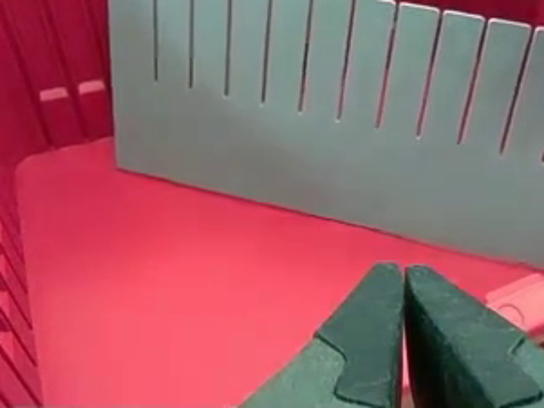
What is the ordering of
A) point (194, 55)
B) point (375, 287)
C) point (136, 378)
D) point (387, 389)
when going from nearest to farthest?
point (387, 389)
point (375, 287)
point (136, 378)
point (194, 55)

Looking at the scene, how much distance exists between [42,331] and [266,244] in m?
0.154

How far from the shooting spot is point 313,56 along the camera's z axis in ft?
1.331

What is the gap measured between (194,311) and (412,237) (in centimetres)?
16.9

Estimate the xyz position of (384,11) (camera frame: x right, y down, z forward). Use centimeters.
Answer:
(7.7, -13.2, 39.0)

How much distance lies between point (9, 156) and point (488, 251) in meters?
0.384

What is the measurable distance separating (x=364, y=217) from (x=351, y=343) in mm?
375

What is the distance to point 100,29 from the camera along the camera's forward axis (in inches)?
18.72

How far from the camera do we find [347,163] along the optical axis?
0.436 m

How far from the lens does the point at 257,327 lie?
376 millimetres

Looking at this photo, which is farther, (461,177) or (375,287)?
(461,177)

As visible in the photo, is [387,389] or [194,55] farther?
[194,55]

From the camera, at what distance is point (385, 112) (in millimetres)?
419

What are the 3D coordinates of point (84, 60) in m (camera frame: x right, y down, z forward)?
(-0.148, -0.115, 0.485)

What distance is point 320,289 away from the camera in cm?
39.6

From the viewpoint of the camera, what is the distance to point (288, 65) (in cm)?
41.0

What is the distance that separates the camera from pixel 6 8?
0.435 m

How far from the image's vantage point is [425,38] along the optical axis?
390 millimetres

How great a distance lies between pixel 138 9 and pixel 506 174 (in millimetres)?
290

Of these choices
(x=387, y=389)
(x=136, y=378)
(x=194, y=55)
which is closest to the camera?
(x=387, y=389)

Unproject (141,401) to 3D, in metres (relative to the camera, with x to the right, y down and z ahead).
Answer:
(-0.071, 0.111, 0.342)

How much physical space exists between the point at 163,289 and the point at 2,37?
0.724ft

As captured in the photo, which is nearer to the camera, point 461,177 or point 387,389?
point 387,389
